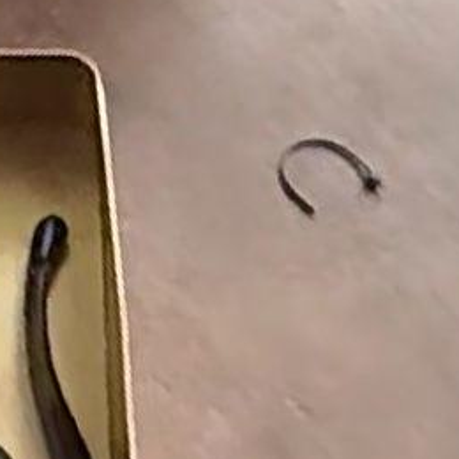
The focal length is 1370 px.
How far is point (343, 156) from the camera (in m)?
0.65
